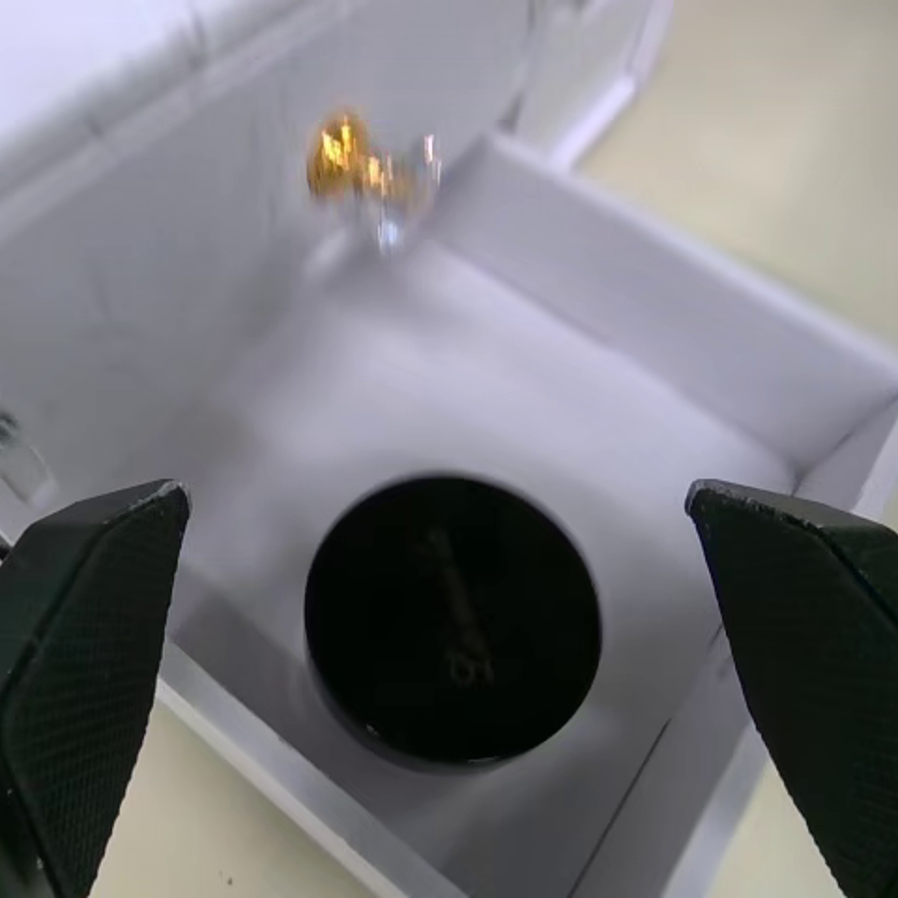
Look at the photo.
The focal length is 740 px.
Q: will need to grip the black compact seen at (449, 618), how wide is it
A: 4.9 cm
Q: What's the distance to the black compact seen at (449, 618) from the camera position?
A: 12.0 cm
